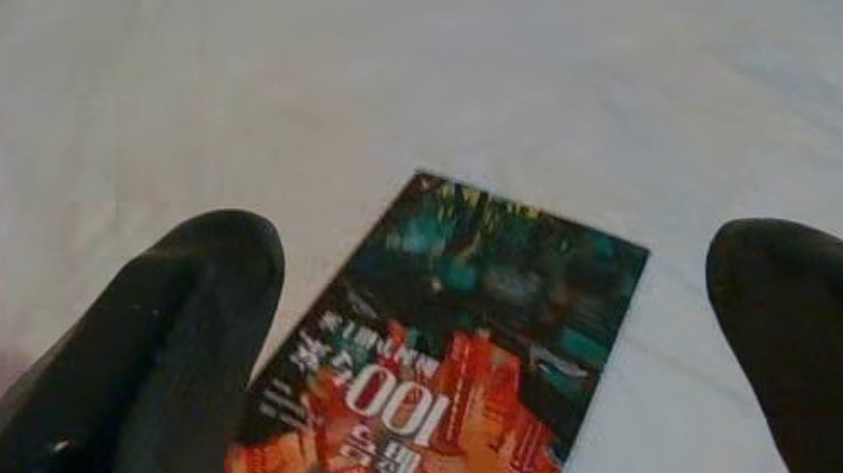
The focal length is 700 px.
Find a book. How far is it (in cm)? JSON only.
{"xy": [416, 412], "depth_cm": 30.5}
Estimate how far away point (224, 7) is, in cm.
61.5
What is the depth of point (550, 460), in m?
0.29
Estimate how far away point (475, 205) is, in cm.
40.1
